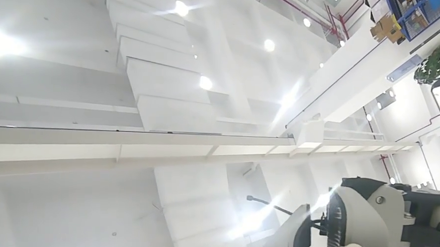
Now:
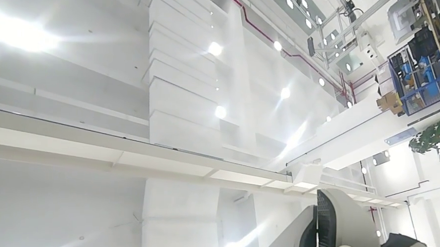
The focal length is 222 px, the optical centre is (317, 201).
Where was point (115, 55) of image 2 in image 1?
[81, 41]
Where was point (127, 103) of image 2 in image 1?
[109, 93]
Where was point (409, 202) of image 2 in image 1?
[421, 143]
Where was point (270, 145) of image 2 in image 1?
[265, 109]
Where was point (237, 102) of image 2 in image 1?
[220, 68]
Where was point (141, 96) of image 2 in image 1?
[120, 82]
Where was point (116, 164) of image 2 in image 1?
[121, 159]
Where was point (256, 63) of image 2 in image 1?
[229, 15]
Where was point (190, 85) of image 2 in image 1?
[165, 58]
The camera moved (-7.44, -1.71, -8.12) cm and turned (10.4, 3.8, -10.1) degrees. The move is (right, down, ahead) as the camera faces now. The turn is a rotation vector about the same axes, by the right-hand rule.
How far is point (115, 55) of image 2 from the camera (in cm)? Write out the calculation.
Match in image 1: (81, 41)
Lens distortion: small
With the camera's turn undone = (81, 41) rotated by (-10.4, -3.8, 10.1) degrees = (107, 51)
Parallax in x = 107 - 115 = -8 px, too small to triangulate
Estimated depth ≈ 370.3 cm
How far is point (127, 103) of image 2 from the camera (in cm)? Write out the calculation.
Match in image 1: (109, 93)
Lens distortion: small
With the camera's turn undone = (109, 93) rotated by (-10.4, -3.8, 10.1) degrees = (118, 100)
Parallax in x = 118 - 127 = -9 px, too small to triangulate
Estimated depth ≈ 377.8 cm
